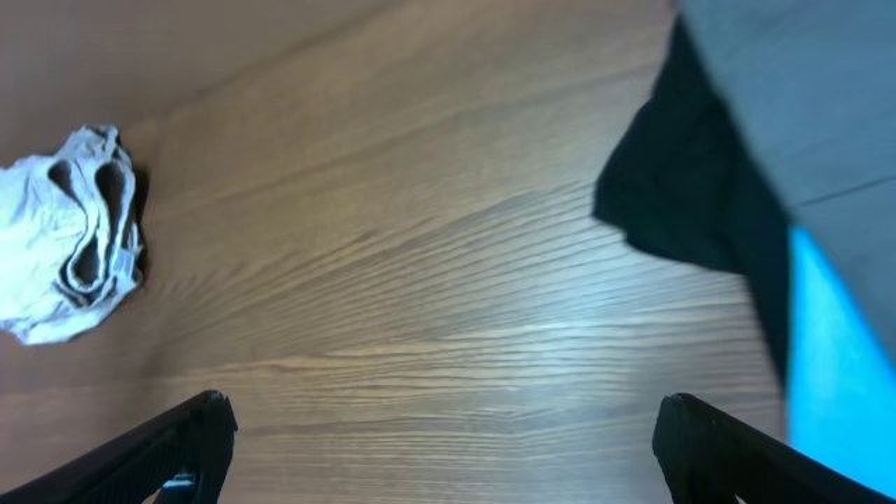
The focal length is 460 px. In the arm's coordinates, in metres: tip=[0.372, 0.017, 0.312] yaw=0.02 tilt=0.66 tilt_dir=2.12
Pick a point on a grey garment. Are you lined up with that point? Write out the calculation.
Grey garment: at (798, 55)
Where the gripper would land, going straight down: (582, 337)
Error right in the image ≈ 0.159 m
Error up in the image ≈ 0.205 m
Image right, in the arm's axes = (cos(yaw), sin(yaw)) = (cos(0.02), sin(0.02)) = (1.000, 0.020)
Image up, in the arm's axes = (-sin(yaw), cos(yaw)) = (-0.020, 1.000)
Move = error right * image right + error up * image up = 0.159 * (1.000, 0.020) + 0.205 * (-0.020, 1.000) = (0.155, 0.208) m
New position = tip + move = (0.372, 0.017) + (0.155, 0.208) = (0.527, 0.225) m
Distance to move = sqrt(0.155^2 + 0.208^2) = 0.259 m
Lined up (within 0.02 m)? 0.259 >= 0.02, so no
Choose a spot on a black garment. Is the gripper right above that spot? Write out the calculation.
Black garment: at (686, 196)
Where the gripper would land, going straight down: (582, 337)
Error right in the image ≈ 0.084 m
Error up in the image ≈ 0.111 m
Image right, in the arm's axes = (cos(yaw), sin(yaw)) = (cos(0.02), sin(0.02)) = (1.000, 0.020)
Image up, in the arm's axes = (-sin(yaw), cos(yaw)) = (-0.020, 1.000)
Move = error right * image right + error up * image up = 0.084 * (1.000, 0.020) + 0.111 * (-0.020, 1.000) = (0.082, 0.113) m
New position = tip + move = (0.372, 0.017) + (0.082, 0.113) = (0.454, 0.130) m
Distance to move = sqrt(0.082^2 + 0.113^2) = 0.140 m
Lined up (within 0.02 m)? 0.140 >= 0.02, so no
